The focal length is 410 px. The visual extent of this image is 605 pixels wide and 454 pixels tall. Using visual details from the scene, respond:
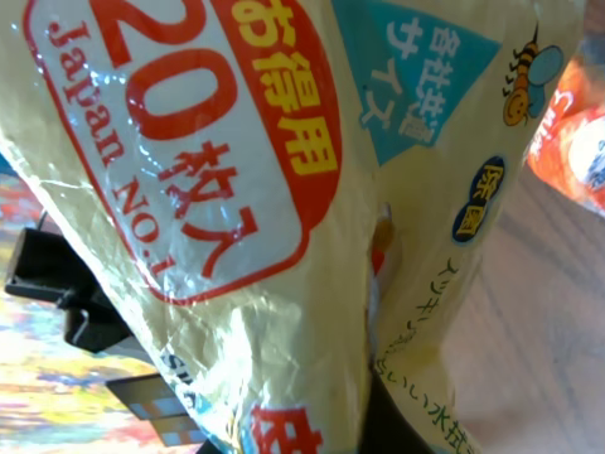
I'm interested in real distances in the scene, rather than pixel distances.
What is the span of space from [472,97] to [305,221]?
4.5cm

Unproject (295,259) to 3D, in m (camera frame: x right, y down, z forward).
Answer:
(-0.001, 0.005, 0.064)

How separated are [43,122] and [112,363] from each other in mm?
1996

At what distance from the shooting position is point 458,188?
3.43 inches

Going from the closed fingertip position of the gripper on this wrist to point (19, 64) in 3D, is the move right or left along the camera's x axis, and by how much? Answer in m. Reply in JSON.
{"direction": "left", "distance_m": 0.043}

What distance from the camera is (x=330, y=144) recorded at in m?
0.07

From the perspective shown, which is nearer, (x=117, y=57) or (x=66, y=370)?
(x=117, y=57)

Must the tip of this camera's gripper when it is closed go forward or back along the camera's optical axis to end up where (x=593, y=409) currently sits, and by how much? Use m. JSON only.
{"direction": "forward", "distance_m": 0.107}

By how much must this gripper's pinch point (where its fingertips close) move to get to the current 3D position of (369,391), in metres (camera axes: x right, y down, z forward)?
(0.013, -0.007, -0.027)

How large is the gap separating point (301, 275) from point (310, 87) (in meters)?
0.03

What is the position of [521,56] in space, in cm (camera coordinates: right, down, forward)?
(4.5, -3.5, 8.3)

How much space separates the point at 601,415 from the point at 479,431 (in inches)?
4.45

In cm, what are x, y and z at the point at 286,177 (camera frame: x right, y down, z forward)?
(-0.2, -0.8, 6.2)

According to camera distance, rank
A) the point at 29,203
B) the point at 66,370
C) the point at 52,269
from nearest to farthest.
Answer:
the point at 52,269, the point at 29,203, the point at 66,370

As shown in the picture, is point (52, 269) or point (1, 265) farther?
point (1, 265)

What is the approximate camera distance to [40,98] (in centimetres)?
6.3

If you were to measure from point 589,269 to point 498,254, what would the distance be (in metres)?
0.06

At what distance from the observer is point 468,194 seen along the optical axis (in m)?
0.09

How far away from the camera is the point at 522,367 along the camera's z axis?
24.4cm

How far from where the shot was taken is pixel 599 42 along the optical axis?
5.87 inches

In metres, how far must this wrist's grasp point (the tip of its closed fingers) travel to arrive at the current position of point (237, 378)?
0.03

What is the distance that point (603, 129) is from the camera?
138 millimetres

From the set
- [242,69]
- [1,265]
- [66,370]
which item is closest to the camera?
[242,69]

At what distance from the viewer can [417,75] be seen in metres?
0.08

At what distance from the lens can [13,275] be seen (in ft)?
1.24

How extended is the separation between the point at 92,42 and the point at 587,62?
0.16 m
